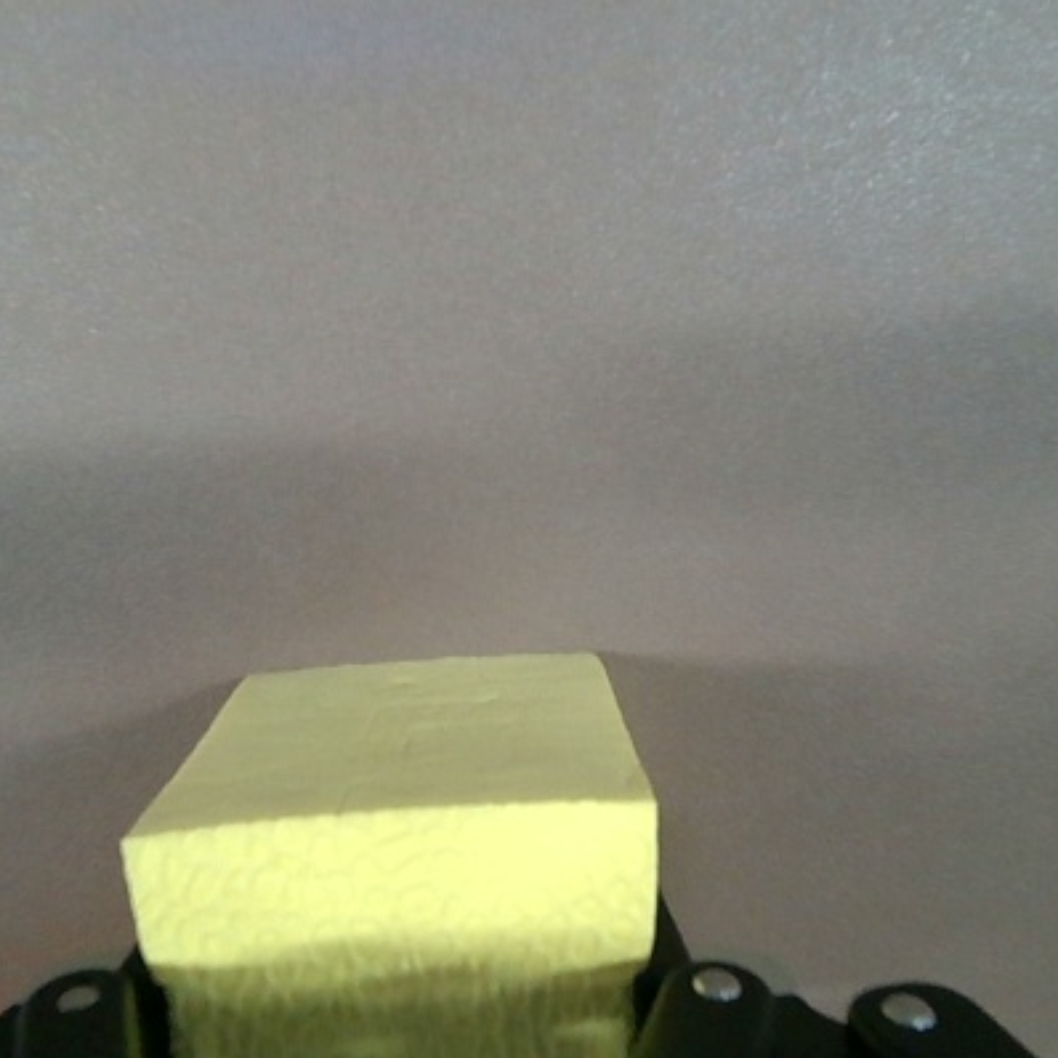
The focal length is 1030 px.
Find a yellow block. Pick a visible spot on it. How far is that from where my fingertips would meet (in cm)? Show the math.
Where the fingertips would meet: pixel (425, 886), depth ~ 16.4 cm
Yellow block: pixel (394, 865), depth ~ 11.3 cm
Forward = object depth - fingertip depth = 11.3 - 16.4 = -5.1 cm
Right of the fingertips ~ 0.0 cm
Down from the fingertips ~ -2.1 cm
Straight-line distance = sqrt(forward**2 + right**2 + down**2) = sqrt((-5.1)**2 + 0.0**2 + (-2.1)**2) = 5.5 cm
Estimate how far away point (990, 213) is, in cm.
16.2
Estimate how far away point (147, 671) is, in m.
0.174
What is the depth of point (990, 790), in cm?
17.9
